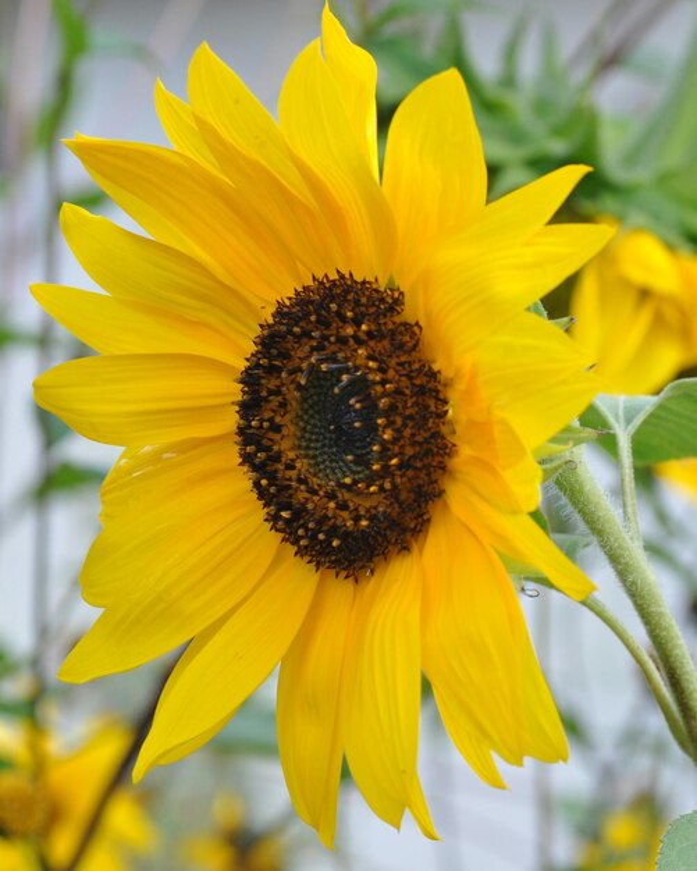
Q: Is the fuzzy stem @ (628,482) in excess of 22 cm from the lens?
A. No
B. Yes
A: B
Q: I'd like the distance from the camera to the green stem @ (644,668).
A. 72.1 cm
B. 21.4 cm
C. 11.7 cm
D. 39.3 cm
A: D
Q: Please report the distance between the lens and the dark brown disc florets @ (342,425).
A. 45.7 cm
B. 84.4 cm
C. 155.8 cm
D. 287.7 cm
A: A
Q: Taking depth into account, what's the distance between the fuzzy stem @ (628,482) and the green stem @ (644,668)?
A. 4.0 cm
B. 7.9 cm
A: A
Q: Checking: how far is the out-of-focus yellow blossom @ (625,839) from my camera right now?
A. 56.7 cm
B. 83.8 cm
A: B
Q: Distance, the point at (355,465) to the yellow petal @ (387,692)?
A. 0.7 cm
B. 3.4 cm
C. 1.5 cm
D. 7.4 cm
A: D
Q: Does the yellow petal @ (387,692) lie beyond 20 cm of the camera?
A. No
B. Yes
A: B
